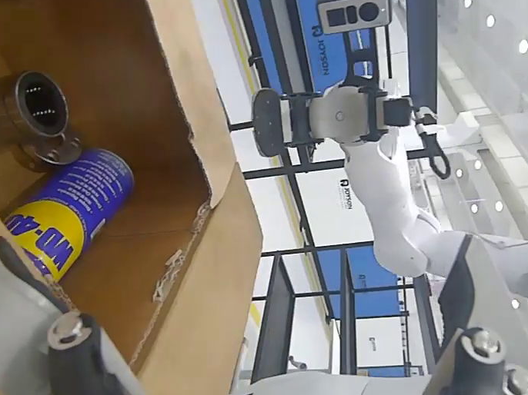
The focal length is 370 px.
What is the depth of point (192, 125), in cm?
31.9
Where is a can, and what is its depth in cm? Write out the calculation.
Pixel: (57, 224)
Edge pixels: (48, 182), (98, 232)
Size in the image = √((98 − 48)² + (232 − 182)²) = 71 px
Actual size ≈ 5.7 cm
Distance from the camera = focal length × actual size / size in the image = 370 × 5.7 / 71 = 29.7 cm
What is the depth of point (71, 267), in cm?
30.9
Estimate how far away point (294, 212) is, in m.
3.672
